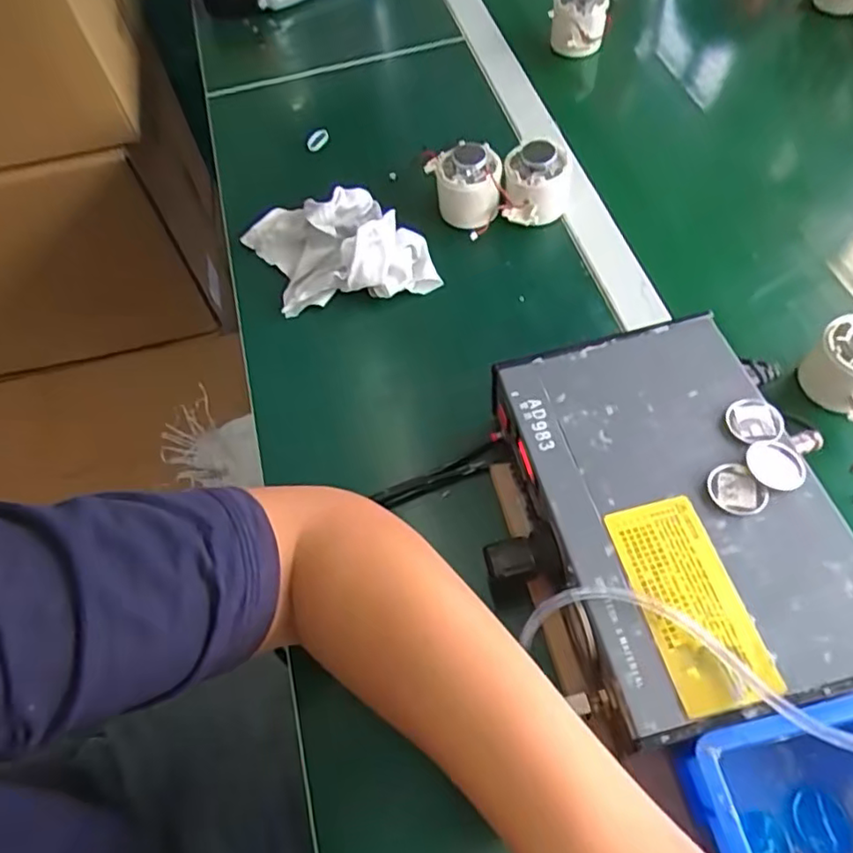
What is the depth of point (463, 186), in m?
0.53
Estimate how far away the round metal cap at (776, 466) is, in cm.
35.8
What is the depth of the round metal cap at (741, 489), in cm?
35.1
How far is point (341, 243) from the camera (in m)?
0.53
